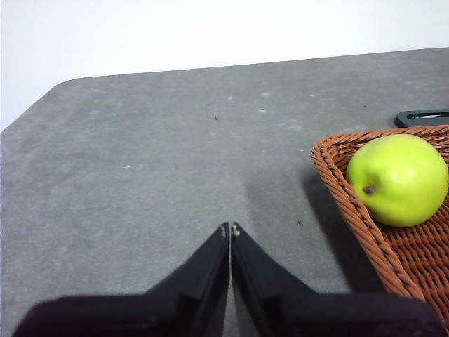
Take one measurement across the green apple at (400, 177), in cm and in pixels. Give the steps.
True size ~ 7.1 cm
Endpoints: (372, 140), (429, 216)
Size in pixels = sqrt((429 - 372)**2 + (216 - 140)**2) = 95 px
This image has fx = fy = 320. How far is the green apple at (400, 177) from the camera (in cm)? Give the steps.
Distance = focal length * true size / size in pixels = 320 * 7.1 / 95 = 23.9 cm
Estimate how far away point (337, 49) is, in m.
0.725
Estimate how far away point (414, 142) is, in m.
0.248
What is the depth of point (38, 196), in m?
0.356
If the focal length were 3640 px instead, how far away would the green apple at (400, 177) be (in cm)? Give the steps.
Distance = focal length * true size / size in pixels = 3640 * 7.1 / 95 = 272.0 cm
